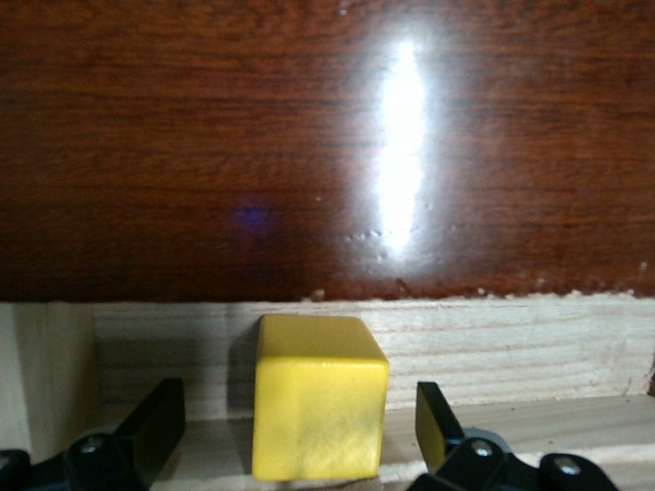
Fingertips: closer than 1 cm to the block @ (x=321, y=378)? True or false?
false
